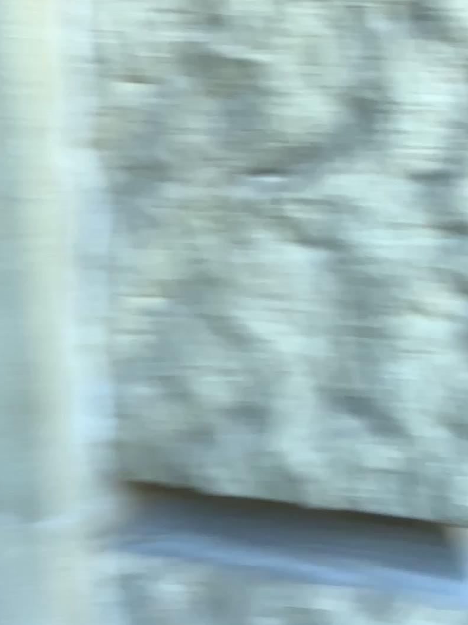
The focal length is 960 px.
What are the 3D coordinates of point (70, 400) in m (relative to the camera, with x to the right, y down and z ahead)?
(-0.14, 0.08, 0.85)

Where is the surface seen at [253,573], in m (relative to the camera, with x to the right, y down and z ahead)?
(0.02, 0.22, 0.82)

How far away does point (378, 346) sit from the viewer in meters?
0.73

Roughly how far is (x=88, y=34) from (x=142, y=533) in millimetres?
449

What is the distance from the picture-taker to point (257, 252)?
2.52ft

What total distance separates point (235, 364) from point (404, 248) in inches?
6.9

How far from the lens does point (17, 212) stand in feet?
2.67

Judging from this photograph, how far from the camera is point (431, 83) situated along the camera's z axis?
0.68m

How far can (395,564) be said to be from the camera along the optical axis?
80 cm

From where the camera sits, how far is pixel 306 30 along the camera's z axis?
2.36 feet

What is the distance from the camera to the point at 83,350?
856 mm

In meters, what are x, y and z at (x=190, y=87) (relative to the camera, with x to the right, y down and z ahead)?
(-0.04, -0.18, 0.77)

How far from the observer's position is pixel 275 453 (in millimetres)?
780

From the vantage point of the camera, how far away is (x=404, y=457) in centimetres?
73
